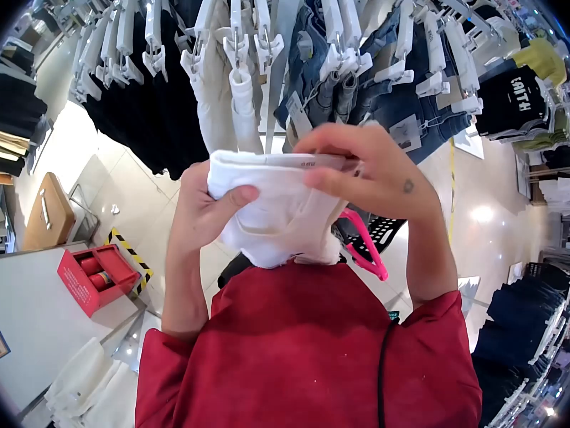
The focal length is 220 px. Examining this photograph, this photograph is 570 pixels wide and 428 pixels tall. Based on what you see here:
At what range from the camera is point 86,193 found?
4.175 ft

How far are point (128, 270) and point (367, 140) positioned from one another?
1.63m

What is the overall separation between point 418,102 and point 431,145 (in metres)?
0.11

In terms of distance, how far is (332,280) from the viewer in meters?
0.41

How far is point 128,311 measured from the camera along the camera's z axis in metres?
1.19

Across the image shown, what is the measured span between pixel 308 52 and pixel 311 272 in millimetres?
418

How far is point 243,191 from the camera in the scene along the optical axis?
7.27 inches

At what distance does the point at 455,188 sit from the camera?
164.7cm

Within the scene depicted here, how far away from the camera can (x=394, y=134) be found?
0.45m

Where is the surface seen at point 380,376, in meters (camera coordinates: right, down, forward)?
(0.103, 0.174, 0.169)

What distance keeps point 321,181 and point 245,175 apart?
6.0 cm

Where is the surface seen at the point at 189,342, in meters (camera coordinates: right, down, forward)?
(-0.138, 0.184, 0.254)

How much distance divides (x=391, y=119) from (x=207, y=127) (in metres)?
0.43

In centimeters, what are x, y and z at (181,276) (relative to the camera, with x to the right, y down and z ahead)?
(-12.4, 7.4, 23.3)

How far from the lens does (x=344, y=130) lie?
156 millimetres

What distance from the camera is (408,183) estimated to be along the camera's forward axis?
0.512 ft

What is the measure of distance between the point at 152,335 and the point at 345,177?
34.5cm

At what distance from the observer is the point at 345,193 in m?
0.17
